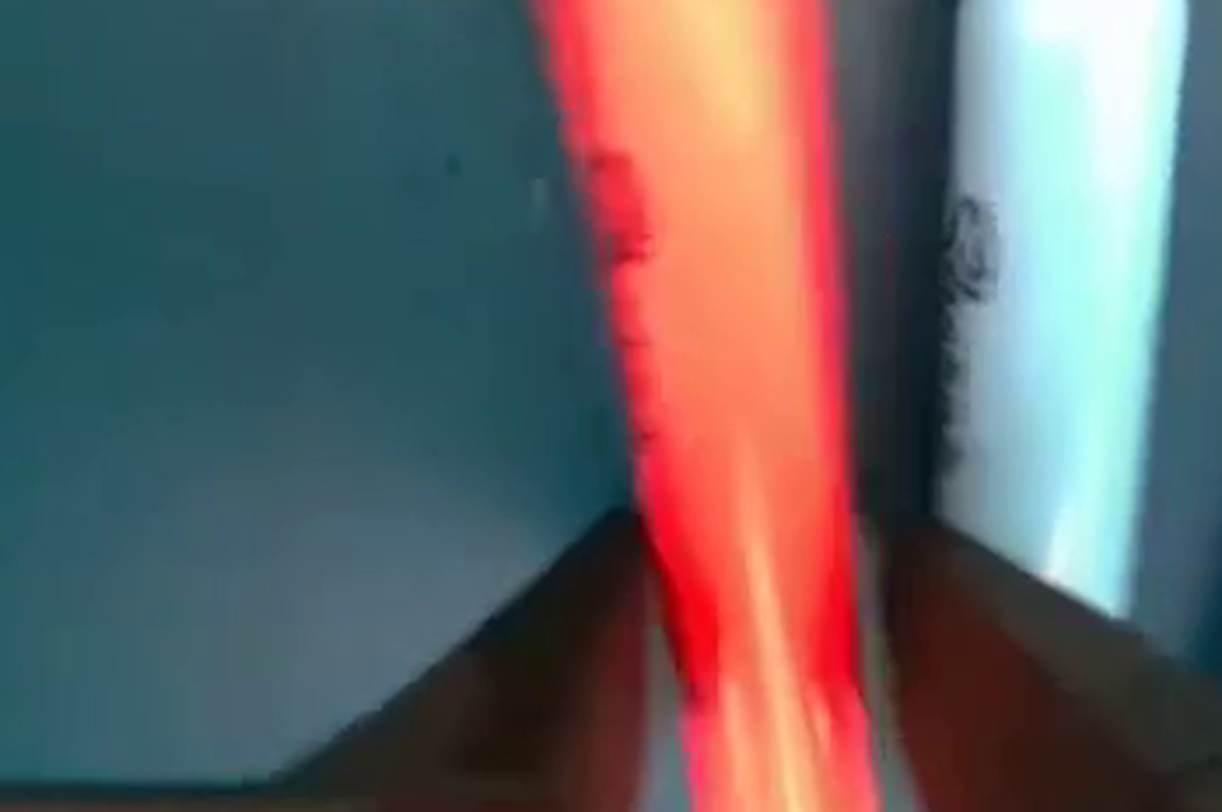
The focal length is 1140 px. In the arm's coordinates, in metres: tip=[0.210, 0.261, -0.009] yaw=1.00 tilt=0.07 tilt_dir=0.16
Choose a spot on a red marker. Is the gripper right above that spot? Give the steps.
Red marker: at (684, 257)
Going straight down, the gripper lands at: (776, 568)
Offset right in the picture ≈ -0.010 m
Offset up in the picture ≈ 0.035 m
Picture right, in the arm's axes = (cos(yaw), sin(yaw)) = (cos(1.00), sin(1.00)) = (0.540, 0.841)
Picture up, in the arm's axes = (-sin(yaw), cos(yaw)) = (-0.841, 0.540)
Move = offset right × picture right + offset up × picture up = -0.010 × (0.540, 0.841) + 0.035 × (-0.841, 0.540) = (-0.035, 0.010) m
Goal = tip + move = (0.210, 0.261) + (-0.035, 0.010) = (0.175, 0.271) m
Length of the move = √((-0.035)² + 0.010²) = 0.036 m
Lined up (within 0.02 m)? 0.036 ≥ 0.02, so no
